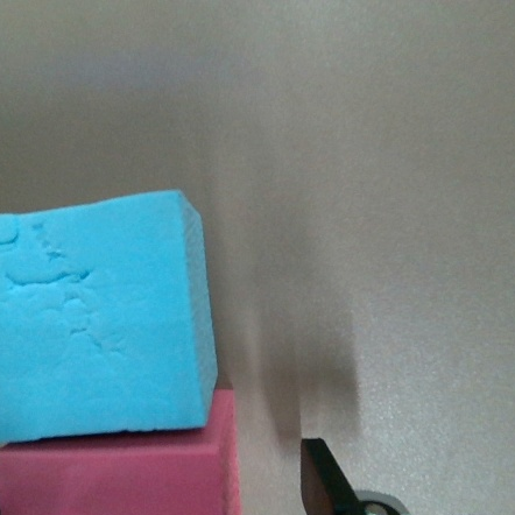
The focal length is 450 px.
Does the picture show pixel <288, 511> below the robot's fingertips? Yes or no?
Yes
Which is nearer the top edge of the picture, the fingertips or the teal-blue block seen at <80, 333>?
The teal-blue block seen at <80, 333>
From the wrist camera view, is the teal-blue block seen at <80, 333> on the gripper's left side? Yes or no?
Yes
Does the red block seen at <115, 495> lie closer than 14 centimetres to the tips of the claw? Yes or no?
Yes
